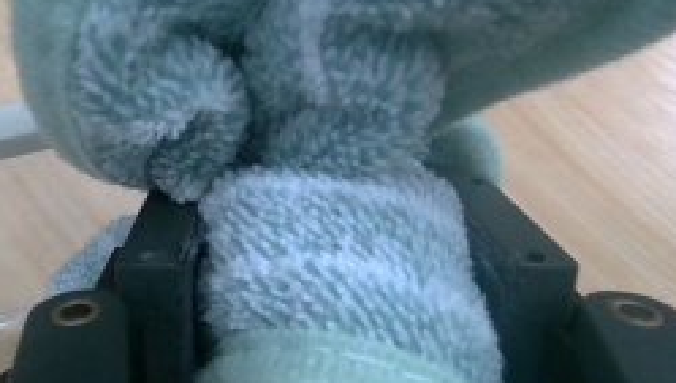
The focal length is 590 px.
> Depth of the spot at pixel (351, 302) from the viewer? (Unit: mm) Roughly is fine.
70
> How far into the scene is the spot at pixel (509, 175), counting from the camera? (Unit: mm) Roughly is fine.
210
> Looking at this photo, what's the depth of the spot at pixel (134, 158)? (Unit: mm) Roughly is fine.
84
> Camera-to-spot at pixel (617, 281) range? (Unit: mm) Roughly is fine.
198
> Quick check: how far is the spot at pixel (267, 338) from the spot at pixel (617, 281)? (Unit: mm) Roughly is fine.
159
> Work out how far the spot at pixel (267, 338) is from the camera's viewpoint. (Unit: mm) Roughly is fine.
71
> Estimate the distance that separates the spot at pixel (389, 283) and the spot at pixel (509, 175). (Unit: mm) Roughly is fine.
149
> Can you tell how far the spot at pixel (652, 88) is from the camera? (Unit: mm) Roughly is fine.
239
